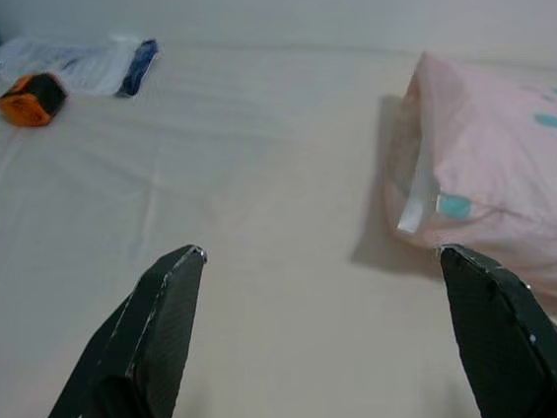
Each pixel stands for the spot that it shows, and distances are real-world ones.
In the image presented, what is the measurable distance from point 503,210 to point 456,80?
0.21m

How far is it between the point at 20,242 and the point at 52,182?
0.12 meters

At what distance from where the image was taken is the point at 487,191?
0.37 m

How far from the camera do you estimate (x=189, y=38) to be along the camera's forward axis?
0.91m

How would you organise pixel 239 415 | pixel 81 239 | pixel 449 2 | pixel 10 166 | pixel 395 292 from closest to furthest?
pixel 239 415
pixel 395 292
pixel 81 239
pixel 10 166
pixel 449 2

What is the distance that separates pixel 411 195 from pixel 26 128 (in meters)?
0.69

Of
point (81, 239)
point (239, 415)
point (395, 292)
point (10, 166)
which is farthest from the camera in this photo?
point (10, 166)

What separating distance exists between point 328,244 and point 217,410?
0.23 metres

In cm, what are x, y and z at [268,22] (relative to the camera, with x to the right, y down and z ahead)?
(-2.1, -40.6, 88.0)

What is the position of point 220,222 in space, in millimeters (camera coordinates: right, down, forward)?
(-77, 18, 543)

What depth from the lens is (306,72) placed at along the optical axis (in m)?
0.84

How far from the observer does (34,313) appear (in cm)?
46.2

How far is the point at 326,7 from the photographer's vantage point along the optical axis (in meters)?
0.85

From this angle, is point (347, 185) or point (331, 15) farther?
point (331, 15)

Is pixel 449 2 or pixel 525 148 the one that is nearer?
pixel 525 148

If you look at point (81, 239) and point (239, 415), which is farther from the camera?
point (81, 239)

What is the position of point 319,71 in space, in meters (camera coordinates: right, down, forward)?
(0.088, -0.289, 0.848)

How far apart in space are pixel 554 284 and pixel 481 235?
0.10m

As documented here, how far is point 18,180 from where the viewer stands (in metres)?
0.64

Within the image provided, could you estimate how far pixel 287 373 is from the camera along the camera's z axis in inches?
15.32

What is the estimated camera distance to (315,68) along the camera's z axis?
33.77 inches

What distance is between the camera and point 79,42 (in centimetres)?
91.8

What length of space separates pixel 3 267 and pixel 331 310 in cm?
41.0
